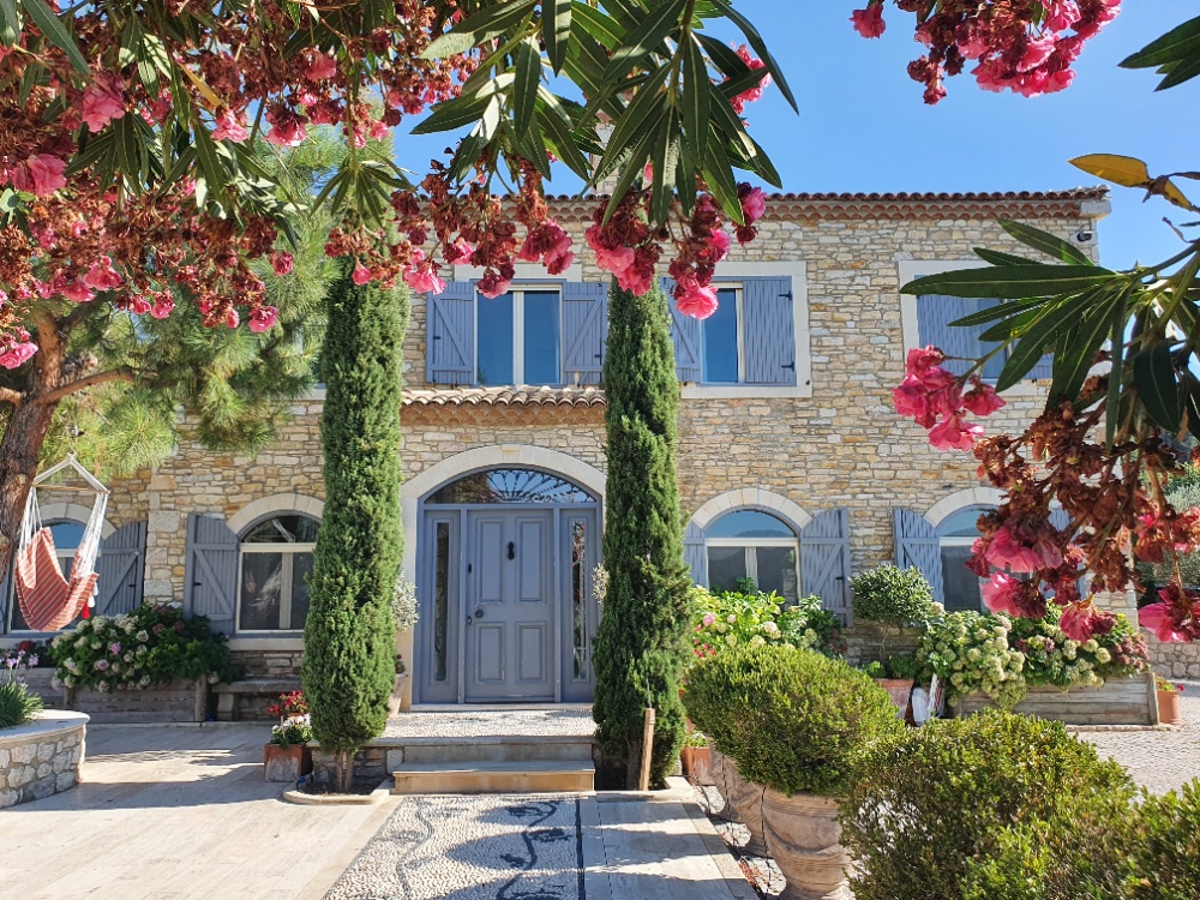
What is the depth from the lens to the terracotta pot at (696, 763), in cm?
724.6
